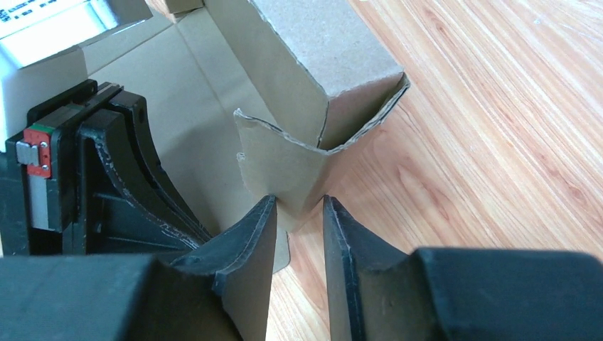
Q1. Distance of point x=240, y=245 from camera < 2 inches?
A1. No.

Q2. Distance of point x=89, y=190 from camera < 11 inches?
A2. Yes.

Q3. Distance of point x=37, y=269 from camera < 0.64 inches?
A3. No.

